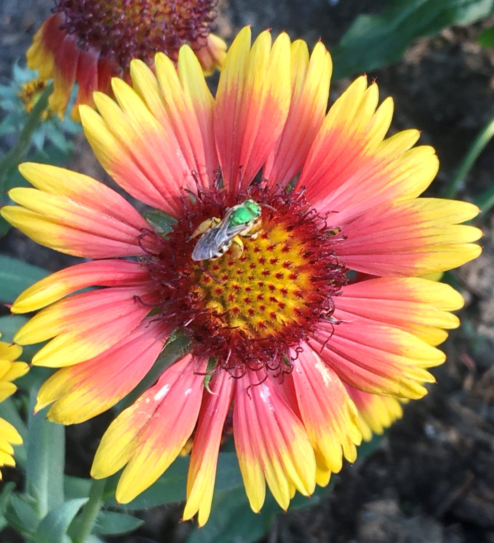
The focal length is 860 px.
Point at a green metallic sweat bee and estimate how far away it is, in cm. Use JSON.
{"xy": [227, 231], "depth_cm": 11.0}
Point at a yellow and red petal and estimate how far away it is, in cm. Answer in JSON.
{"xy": [250, 105], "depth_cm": 11.7}
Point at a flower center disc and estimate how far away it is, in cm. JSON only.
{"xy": [250, 281], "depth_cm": 11.7}
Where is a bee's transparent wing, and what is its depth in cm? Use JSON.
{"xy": [215, 239], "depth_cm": 11.0}
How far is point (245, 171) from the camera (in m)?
0.12
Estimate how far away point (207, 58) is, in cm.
16.0
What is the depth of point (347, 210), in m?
0.13
